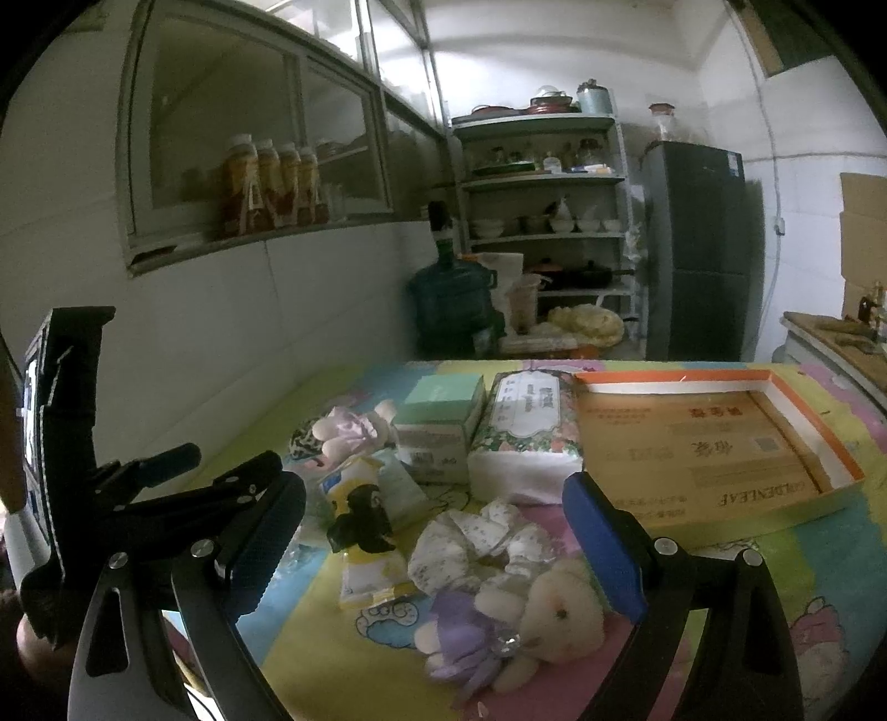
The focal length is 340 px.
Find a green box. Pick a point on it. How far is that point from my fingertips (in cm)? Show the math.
Where the fingertips would meet: at (440, 473), depth ≈ 12.9 cm
Green box: at (436, 424), depth ≈ 26.9 cm
Forward = object depth - fingertip depth = 26.9 - 12.9 = 14.0 cm
Right of the fingertips ≈ -0.2 cm
Down from the fingertips ≈ -0.1 cm
Total distance = √(forward² + right² + down²) = √(14.0² + (-0.2)² + (-0.1)²) = 14.0 cm
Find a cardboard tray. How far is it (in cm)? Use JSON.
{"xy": [713, 456], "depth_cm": 23.7}
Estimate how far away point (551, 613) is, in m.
0.13
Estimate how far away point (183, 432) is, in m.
0.34
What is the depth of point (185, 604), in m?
0.04
